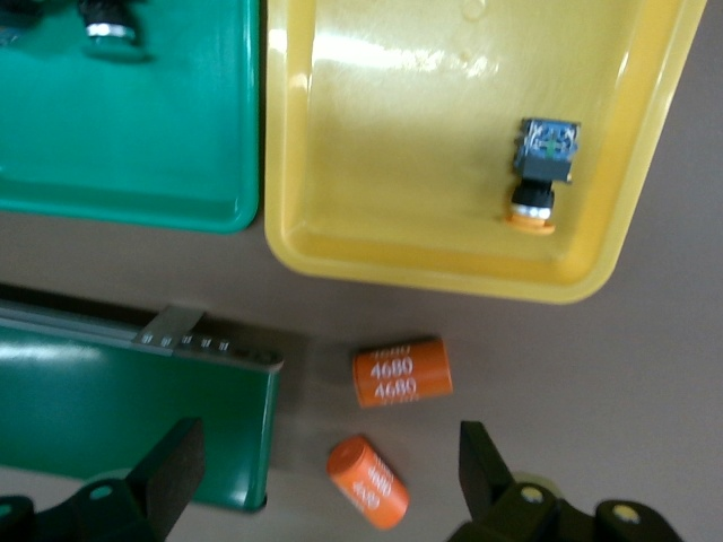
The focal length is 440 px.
- Estimate the distance between the camera and the button at column 540, row 172.
- The z-distance from the camera to the button at column 540, row 172 is 0.300 meters.
- Estimate the distance between the camera and the spot at column 31, row 216.
- The z-distance from the camera to the spot at column 31, row 216 is 0.369 meters.
- Estimate the distance between the camera and the spot at column 102, row 377.
- The z-distance from the camera to the spot at column 102, row 377 is 0.342 meters.
- Estimate the distance between the camera and the spot at column 369, row 265.
- The z-distance from the camera to the spot at column 369, row 265 is 0.341 meters.
- Estimate the distance between the camera and the spot at column 318, row 474.
- The z-distance from the camera to the spot at column 318, row 474 is 0.460 meters.
